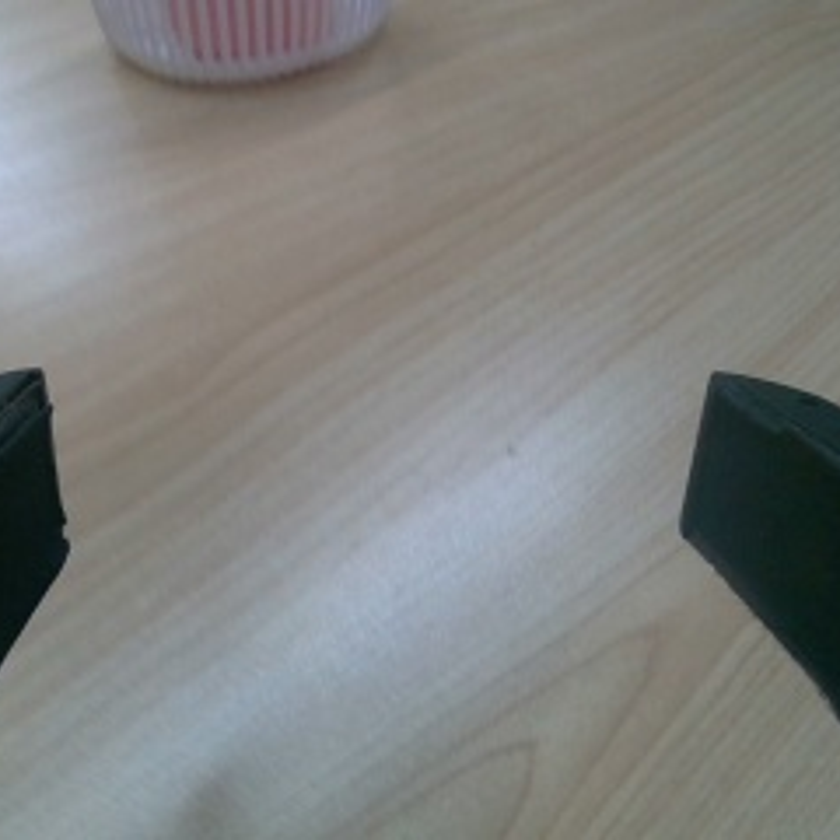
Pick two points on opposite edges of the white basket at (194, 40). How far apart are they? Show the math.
Real size ≈ 10.0 cm
Edges: (113, 42), (362, 42)
Size in the image = 362 - 113 = 249 px
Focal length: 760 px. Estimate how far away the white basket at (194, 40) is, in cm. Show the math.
Depth = focal length × real size / size in the image = 760 × 10.0 / 249 = 30.5 cm
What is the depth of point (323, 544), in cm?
18.0
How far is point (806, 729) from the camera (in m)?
0.15
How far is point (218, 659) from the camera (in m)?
0.16
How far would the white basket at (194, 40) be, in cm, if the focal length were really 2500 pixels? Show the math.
Depth = focal length × real size / size in the image = 2500 × 10.0 / 249 = 100.4 cm
